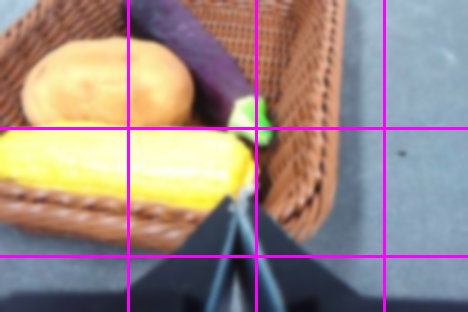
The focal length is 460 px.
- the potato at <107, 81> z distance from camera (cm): 23.4
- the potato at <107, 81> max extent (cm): 8.8
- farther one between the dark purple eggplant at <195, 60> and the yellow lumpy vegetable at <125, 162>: dark purple eggplant
